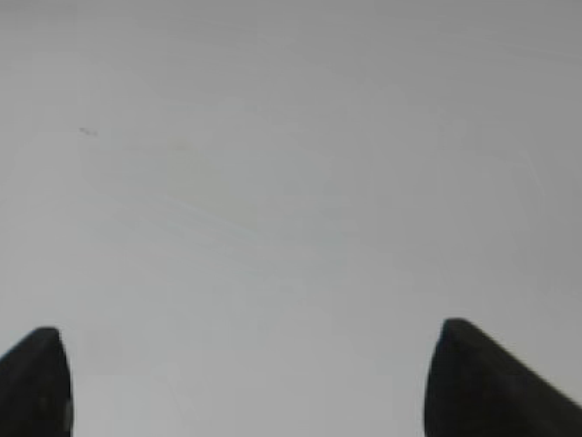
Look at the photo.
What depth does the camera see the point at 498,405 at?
9.6 centimetres
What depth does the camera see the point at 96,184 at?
41.4 centimetres
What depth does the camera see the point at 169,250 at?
38.8 centimetres
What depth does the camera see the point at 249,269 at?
38.5 centimetres
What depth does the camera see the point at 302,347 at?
35.6 centimetres
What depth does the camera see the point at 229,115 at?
46.1 centimetres
